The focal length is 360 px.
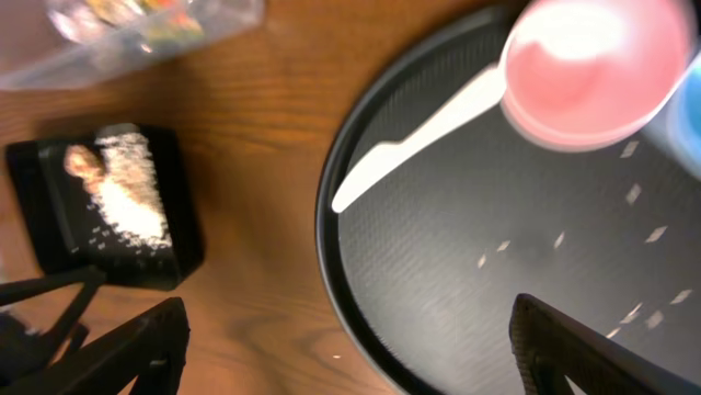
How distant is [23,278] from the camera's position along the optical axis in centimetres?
57.8

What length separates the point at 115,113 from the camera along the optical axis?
1.356ft

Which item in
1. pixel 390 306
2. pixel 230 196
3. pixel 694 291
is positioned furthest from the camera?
pixel 230 196

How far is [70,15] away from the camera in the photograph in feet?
1.140

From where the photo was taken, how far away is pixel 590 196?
0.254m

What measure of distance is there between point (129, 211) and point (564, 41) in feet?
1.560

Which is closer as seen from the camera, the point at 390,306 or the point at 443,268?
the point at 443,268

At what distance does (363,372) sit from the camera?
37.1cm

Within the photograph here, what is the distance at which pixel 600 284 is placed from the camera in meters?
0.266

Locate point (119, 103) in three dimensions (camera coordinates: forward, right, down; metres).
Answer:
(0.407, -0.263, -0.106)

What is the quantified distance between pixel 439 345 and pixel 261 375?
0.229 m

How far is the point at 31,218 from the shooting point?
0.473 meters

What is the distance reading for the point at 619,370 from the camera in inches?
2.38

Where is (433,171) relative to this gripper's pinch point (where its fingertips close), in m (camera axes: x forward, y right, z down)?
(0.197, 0.071, -0.055)

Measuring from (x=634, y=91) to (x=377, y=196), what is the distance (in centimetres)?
19.4

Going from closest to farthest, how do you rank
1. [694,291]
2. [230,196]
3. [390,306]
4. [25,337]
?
[25,337] → [694,291] → [390,306] → [230,196]

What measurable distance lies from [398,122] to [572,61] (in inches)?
4.98

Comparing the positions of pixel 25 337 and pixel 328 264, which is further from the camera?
pixel 328 264

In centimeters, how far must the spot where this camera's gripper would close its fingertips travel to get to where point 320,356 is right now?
32.5

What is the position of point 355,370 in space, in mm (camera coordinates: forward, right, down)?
(374, 9, 184)

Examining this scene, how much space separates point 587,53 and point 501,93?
5.7 cm

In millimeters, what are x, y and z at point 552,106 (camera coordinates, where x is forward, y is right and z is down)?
(248, 144, -62)

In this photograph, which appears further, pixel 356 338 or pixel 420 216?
pixel 356 338

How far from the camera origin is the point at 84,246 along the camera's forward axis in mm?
486

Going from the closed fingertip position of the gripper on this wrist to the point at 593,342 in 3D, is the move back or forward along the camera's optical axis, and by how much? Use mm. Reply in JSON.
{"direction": "back", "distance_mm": 26}

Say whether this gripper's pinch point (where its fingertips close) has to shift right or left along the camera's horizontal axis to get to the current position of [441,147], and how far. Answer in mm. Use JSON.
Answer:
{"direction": "right", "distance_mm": 76}

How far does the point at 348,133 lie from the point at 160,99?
224 mm
